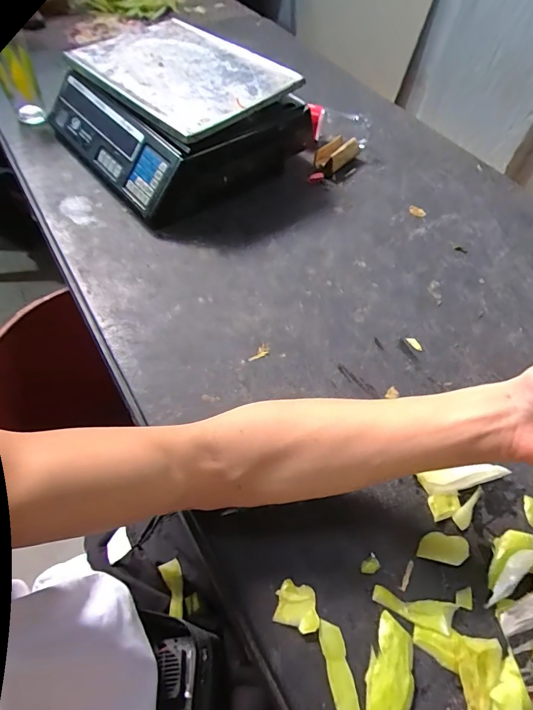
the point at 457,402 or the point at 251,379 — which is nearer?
the point at 457,402

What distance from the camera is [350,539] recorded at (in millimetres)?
369

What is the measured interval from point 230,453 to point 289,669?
17.4 centimetres

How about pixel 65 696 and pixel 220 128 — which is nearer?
pixel 65 696

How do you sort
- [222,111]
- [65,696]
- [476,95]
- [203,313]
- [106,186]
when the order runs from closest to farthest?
1. [65,696]
2. [203,313]
3. [222,111]
4. [106,186]
5. [476,95]

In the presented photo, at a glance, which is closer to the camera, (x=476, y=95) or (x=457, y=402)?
(x=457, y=402)

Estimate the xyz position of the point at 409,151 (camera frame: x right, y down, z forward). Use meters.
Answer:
(0.270, -0.385, 0.755)

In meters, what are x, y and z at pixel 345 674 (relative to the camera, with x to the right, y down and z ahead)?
(0.061, 0.249, 0.310)

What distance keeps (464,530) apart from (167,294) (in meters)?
0.425

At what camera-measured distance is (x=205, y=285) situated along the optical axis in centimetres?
53.3

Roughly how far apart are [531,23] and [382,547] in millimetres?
1426

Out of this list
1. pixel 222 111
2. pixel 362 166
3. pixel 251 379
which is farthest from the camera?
pixel 362 166

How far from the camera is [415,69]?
1.380 metres

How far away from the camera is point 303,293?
537 millimetres

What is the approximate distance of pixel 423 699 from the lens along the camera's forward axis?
1.005 feet

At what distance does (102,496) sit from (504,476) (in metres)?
0.380

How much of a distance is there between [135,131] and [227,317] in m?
0.327

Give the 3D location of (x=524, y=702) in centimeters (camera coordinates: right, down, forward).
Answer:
(19.3, 26.0, 29.9)

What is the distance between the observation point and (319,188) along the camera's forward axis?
679mm

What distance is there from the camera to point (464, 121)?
135.8 cm

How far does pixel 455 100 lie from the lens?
136.4 centimetres

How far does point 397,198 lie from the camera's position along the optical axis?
67.3 centimetres

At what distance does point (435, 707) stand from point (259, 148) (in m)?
0.672
